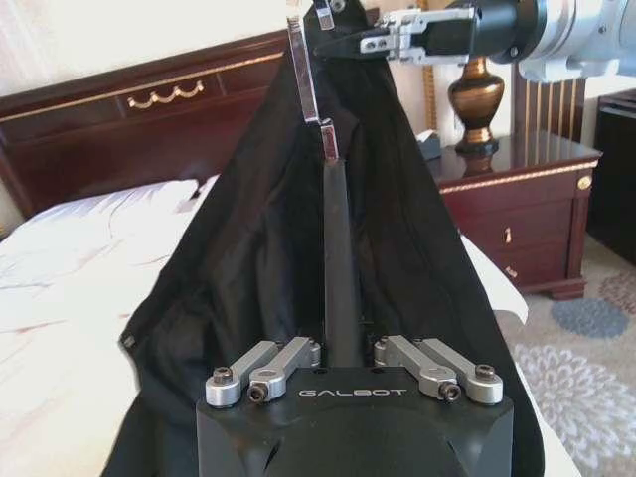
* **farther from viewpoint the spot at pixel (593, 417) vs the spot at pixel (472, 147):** the spot at pixel (472, 147)
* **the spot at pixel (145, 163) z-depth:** 1.9 m
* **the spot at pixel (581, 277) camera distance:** 1.6 m
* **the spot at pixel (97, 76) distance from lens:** 1.7 m
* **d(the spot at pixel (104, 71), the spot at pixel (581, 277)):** 2.2 m
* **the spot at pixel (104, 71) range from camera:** 1.8 m
